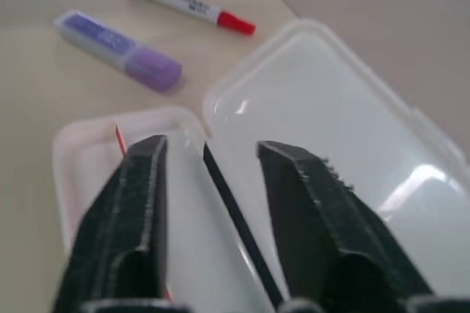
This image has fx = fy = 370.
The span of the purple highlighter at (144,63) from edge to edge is 24 mm.
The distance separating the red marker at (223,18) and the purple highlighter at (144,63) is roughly 90 mm.
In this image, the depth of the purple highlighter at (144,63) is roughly 263 mm.
